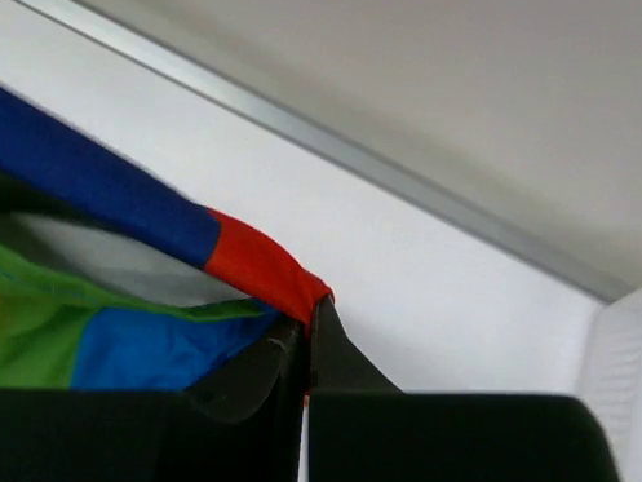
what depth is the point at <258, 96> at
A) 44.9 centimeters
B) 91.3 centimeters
A)
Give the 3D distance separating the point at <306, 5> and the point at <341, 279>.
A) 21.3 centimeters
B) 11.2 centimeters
A)
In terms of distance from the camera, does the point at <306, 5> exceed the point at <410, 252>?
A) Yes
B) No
B)
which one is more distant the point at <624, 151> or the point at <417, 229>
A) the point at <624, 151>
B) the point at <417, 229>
B)
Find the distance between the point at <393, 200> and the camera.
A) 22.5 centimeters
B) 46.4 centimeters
B)
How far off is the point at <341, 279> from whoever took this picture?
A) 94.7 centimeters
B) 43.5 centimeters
B)
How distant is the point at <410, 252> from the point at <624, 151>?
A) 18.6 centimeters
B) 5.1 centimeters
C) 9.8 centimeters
A)
